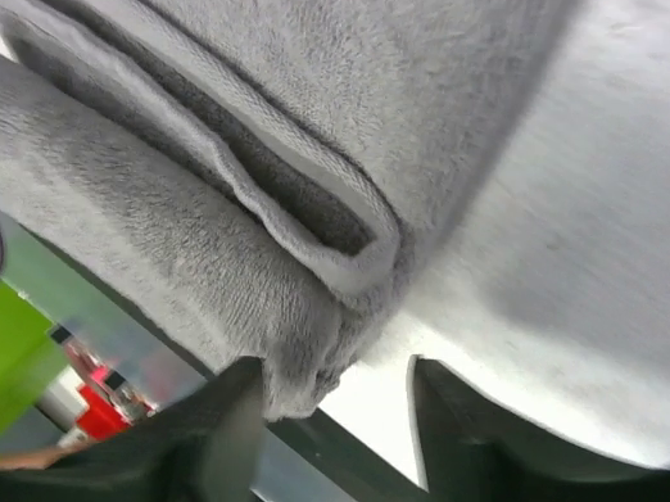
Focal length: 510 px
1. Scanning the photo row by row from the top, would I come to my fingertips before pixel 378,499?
Yes
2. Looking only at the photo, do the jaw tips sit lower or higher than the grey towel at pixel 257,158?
Lower
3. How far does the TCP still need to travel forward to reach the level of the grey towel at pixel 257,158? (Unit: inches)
Approximately 1.7 inches
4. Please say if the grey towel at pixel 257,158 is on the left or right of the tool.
Left
